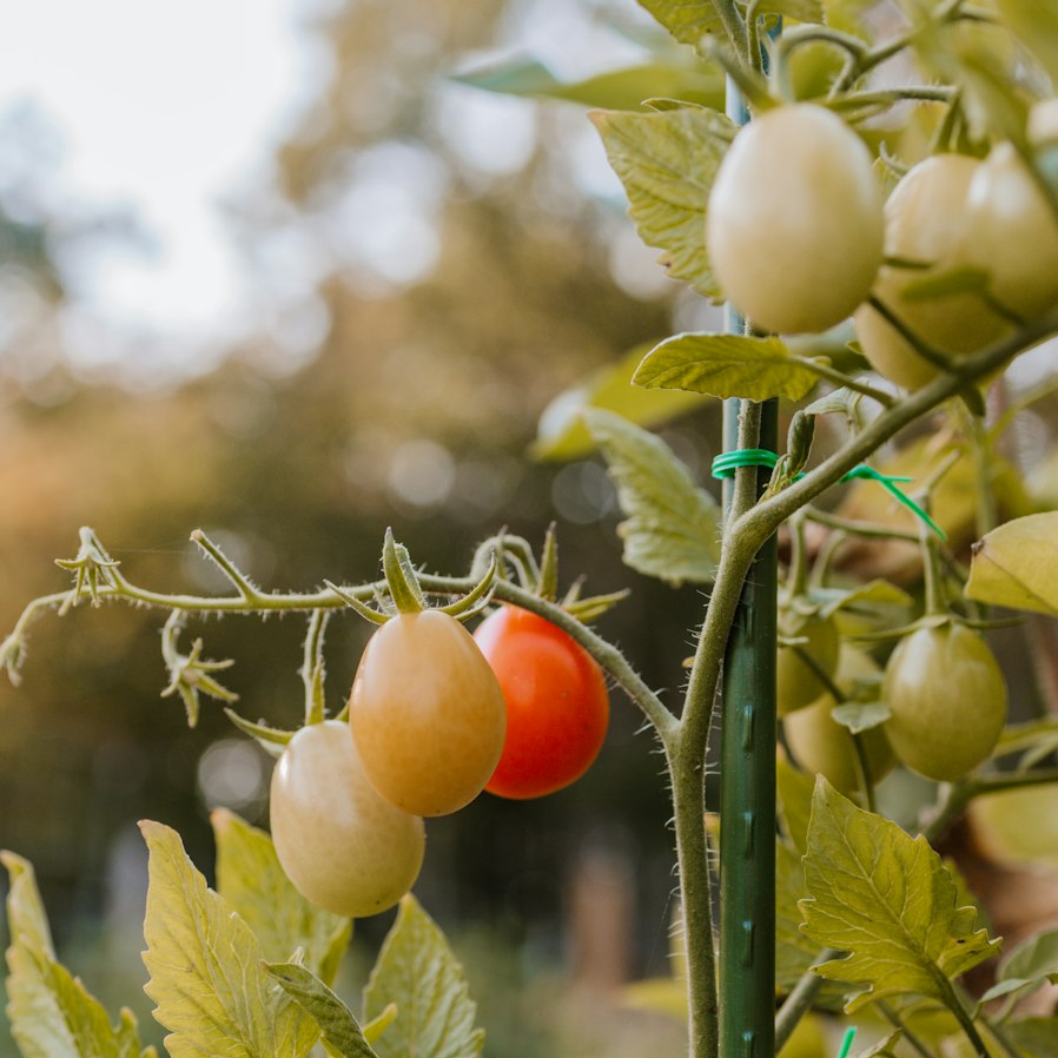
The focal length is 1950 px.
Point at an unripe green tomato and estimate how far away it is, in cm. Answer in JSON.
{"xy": [939, 253], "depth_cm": 27.8}
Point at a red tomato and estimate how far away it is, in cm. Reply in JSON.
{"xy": [542, 705], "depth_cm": 38.1}
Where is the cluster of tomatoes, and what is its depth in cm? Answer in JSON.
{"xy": [428, 748], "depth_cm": 34.2}
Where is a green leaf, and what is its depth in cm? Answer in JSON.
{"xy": [72, 1026], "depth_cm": 40.1}
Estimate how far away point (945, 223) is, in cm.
27.8
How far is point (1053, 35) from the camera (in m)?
0.26
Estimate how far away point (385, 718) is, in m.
0.34
